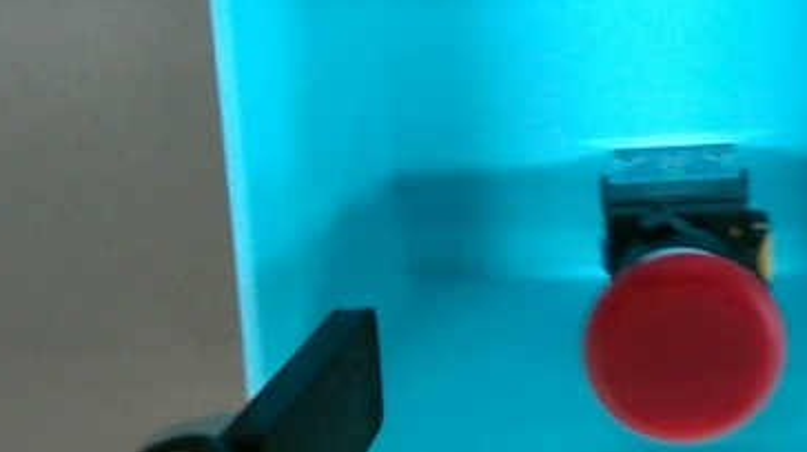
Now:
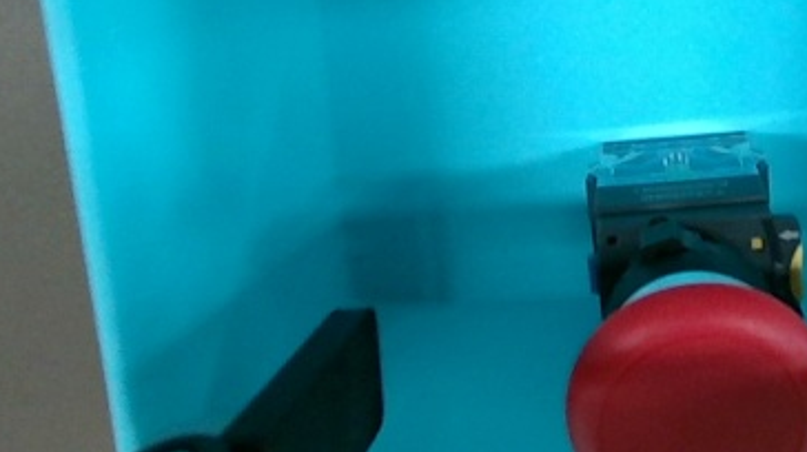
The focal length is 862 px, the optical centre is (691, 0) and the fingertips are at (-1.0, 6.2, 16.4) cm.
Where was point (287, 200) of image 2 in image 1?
[363, 183]
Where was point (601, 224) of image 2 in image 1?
[611, 212]
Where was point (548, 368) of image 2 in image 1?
[567, 323]
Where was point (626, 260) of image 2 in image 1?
[629, 238]
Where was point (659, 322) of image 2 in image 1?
[651, 284]
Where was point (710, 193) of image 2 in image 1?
[699, 192]
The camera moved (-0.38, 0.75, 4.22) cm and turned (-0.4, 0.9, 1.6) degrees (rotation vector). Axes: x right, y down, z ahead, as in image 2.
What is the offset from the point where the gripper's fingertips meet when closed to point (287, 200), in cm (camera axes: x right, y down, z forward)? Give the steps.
In image 1: (363, 183)
Lens distortion: small
With the camera's turn undone = (363, 183) rotated by (0.4, -0.9, -1.6) degrees = (353, 187)
Disparity in x = 353 - 287 = 66 px
Pixels from centre = 353 - 691 = -338 px
Depth = (focal length · move right - pixels from centre · move ahead) / disparity = (862 · (-0.38) - (-338) · 4.22) / 66 = (-327.56 - (-1426.36)) / 66 = 1098.8 / 66 = 16.6 cm
Right of the camera = (x - centre x) · depth / focal length = (287 - 691) · 16.6 / 862 = -7.8 cm
Down from the camera = (y - centre y) · depth / focal length = (200 - 0) · 16.6 / 862 = 3.9 cm
From the fingertips = (right, down, depth) - fingertips = (-7.8, 3.9, 16.6) - (-1.0, 6.2, 16.4) = (-6.8, -2.3, 0.2) cm
Between the fingers? no
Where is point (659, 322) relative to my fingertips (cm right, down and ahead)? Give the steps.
In image 1: (651, 284)
Lens distortion: small
With the camera's turn undone = (651, 284) rotated by (0.4, -0.9, -1.6) degrees = (645, 279)
Disparity in y = 279 - 322 = -43 px
Pixels from centre = 279 - 0 = 279 px
Depth = (focal length · move down - pixels from centre · move ahead) / disparity = (862 · 0.75 - 279 · 4.22) / (-43) = (646.5 - 1177.38) / (-43) = -530.88 / (-43) = 12.3 cm
Right of the camera = (x - centre x) · depth / focal length = (659 - 691) · 12.3 / 862 = -0.5 cm
Down from the camera = (y - centre y) · depth / focal length = (322 - 0) · 12.3 / 862 = 4.6 cm
From the fingertips = (right, down, depth) - fingertips = (-0.5, 4.6, 12.3) - (-1.0, 6.2, 16.4) = (0.5, -1.6, -4.1) cm
Between the fingers? no
